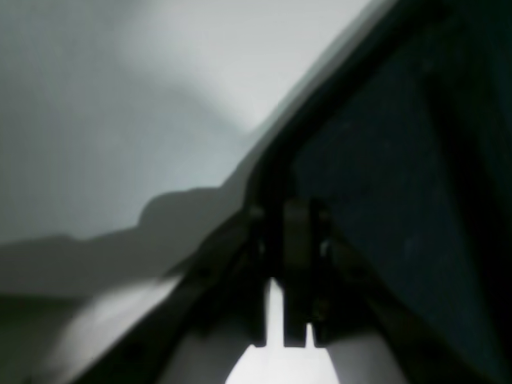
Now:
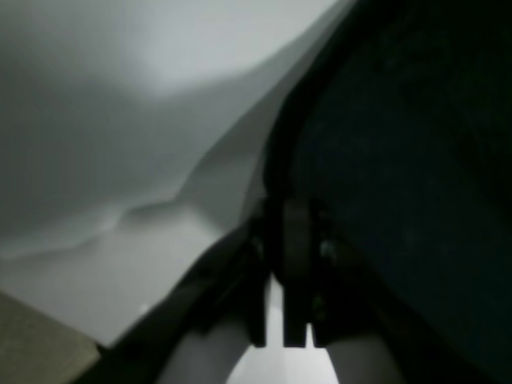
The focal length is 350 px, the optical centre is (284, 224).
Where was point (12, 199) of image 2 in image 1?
out of view
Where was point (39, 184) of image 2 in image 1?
out of view
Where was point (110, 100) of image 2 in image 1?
out of view
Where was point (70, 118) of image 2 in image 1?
out of view
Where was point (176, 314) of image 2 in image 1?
on the gripper
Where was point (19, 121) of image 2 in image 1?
out of view
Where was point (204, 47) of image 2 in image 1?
out of view
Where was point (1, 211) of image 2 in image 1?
out of view
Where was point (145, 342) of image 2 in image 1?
on the gripper
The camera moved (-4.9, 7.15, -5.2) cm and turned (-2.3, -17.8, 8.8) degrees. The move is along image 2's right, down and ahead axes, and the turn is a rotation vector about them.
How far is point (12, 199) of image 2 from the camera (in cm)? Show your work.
Match in image 1: out of view, so can't triangulate
Depth ≈ 12.3 cm
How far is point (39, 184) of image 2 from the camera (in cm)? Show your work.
Match in image 1: out of view, so can't triangulate
Depth ≈ 12.5 cm
